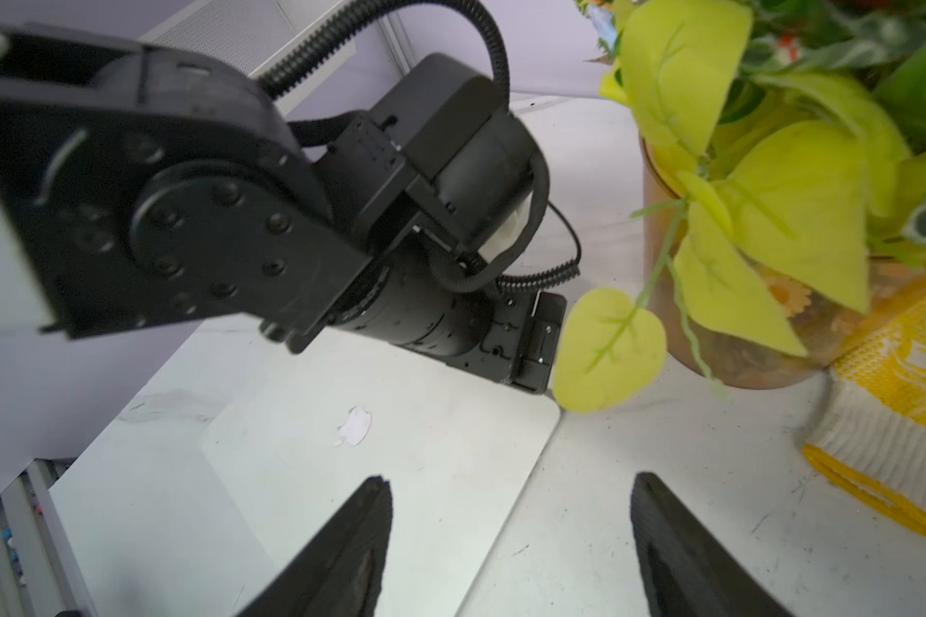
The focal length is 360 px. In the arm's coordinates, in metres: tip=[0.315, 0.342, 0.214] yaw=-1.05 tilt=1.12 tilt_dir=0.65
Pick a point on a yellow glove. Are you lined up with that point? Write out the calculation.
Yellow glove: pixel (924, 419)
Going straight down, the gripper lands at: (580, 545)
Error right in the picture ≈ 0.221 m
Error up in the picture ≈ 0.059 m
Picture right, in the arm's axes = (cos(yaw), sin(yaw)) = (cos(-1.05), sin(-1.05)) = (0.498, -0.867)
Picture up, in the arm's axes = (-sin(yaw), cos(yaw)) = (0.867, 0.498)
Move = error right × picture right + error up × picture up = 0.221 × (0.498, -0.867) + 0.059 × (0.867, 0.498) = (0.161, -0.162) m
Goal = tip + move = (0.315, 0.342) + (0.161, -0.162) = (0.476, 0.180) m
Length of the move = √(0.161² + (-0.162)²) = 0.228 m
Lined up (within 0.02 m)? 0.228 ≥ 0.02, so no
